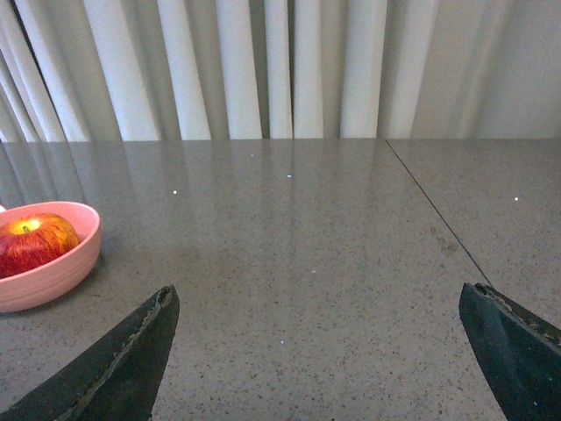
Estimate, in the real 3D scene, the distance from the apple at 35,241 to the spot at pixel 290,383. No need to be exact.
Answer: 250mm
Where along the depth axis is the spot at pixel 353,90, counting from the camera? No need to be exact.
Answer: 676mm
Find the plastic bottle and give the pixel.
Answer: not in view
Give a pixel on the bowl, and its distance along the optical axis in millimeters.
Answer: 53,273, 278mm
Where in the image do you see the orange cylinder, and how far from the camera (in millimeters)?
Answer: not in this picture
